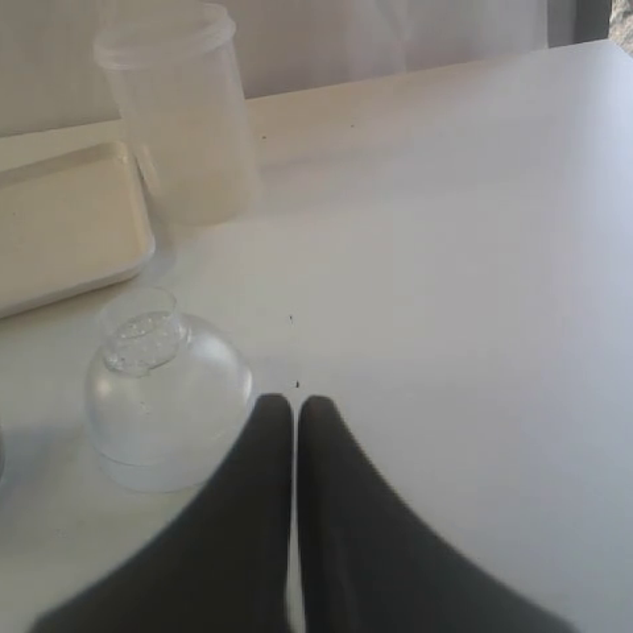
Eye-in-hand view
In this image, the dome cap at column 162, row 391 sits on the gripper's left.
Relative to the gripper's fingertips, the frosted translucent tumbler at column 181, row 114 is positioned 7 cm left, 3 cm up and 37 cm forward.
In this image, the depth of the dome cap at column 162, row 391 is roughly 30 cm.
